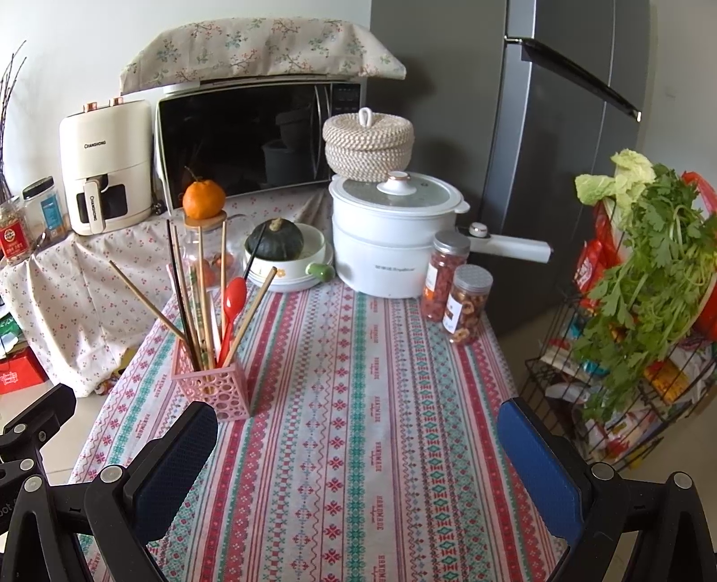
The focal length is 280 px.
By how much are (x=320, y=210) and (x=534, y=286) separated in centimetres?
68.4

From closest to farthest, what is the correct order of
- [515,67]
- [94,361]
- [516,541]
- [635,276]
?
[635,276], [516,541], [515,67], [94,361]

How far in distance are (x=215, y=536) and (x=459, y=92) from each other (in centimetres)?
91.5

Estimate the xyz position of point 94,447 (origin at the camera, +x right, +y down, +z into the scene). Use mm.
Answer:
(-359, 199, 306)

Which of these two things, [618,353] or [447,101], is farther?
[447,101]

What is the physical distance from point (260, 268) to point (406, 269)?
255 millimetres

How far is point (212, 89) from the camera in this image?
51.1cm

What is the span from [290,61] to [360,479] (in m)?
0.739

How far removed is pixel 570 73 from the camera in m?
0.519

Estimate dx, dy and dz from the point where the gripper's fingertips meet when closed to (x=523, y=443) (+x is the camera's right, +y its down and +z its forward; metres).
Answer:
(0.048, 0.007, -0.044)

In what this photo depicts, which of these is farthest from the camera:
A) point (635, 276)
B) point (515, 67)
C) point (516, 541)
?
point (515, 67)

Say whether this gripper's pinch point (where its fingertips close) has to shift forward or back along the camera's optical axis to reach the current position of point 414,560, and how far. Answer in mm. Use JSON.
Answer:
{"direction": "forward", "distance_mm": 125}

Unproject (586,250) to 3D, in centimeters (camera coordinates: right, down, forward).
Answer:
(37.4, -8.4, 45.1)

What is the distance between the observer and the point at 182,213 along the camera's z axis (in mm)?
677

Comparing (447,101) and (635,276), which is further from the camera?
(447,101)

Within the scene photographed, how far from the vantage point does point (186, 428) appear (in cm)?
8.4

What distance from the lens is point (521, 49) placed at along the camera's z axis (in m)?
0.454

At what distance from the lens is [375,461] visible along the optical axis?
35.7cm

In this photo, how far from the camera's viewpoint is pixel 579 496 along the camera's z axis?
0.181 ft

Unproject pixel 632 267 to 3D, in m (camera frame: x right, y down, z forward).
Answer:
(0.257, -0.032, 0.233)

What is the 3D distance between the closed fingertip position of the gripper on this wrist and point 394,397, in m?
0.325

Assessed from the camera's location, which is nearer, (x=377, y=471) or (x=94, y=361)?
(x=377, y=471)

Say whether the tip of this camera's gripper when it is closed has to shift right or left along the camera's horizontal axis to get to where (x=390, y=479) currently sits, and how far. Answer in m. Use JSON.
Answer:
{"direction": "right", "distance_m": 0.033}

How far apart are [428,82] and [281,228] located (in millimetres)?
554

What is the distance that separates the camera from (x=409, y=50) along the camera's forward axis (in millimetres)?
715

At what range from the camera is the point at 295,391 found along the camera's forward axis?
0.436 meters

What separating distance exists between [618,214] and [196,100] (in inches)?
29.68
